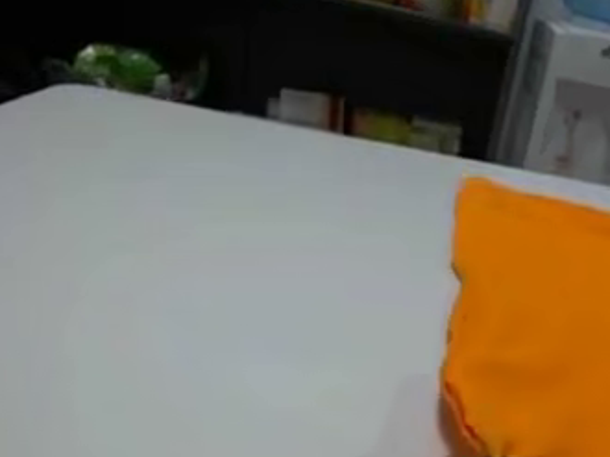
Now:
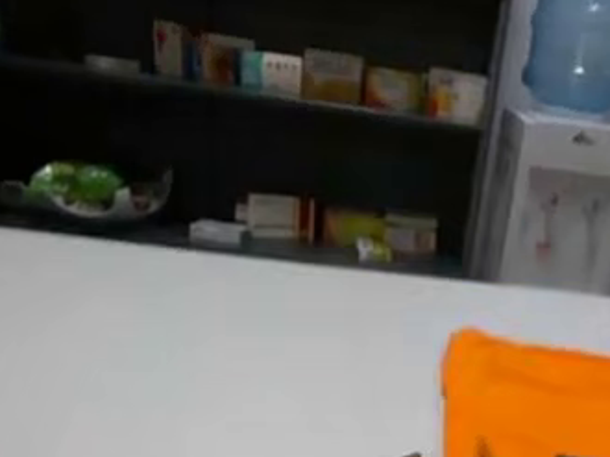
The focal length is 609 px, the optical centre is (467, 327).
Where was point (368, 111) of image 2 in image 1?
[402, 11]
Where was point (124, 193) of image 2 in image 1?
[163, 78]
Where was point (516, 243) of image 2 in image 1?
[537, 155]
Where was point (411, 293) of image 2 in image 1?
[444, 168]
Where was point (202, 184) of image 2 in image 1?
[236, 76]
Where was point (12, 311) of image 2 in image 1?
[120, 150]
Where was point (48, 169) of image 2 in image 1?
[91, 49]
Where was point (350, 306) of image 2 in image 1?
[393, 172]
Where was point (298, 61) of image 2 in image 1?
out of view
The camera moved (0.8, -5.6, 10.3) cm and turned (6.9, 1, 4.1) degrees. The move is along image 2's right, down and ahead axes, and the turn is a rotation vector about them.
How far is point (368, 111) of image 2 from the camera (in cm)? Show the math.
In image 1: (402, 11)
Lens distortion: small
With the camera's turn undone = (402, 11) rotated by (-6.9, -1, -4.1) degrees = (376, 104)
Disparity in x = 376 - 368 = 8 px, too small to triangulate
Estimated depth: about 145.3 cm
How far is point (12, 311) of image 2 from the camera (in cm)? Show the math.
In image 1: (120, 150)
Lens distortion: too large to triangulate
Estimated depth: about 43.3 cm
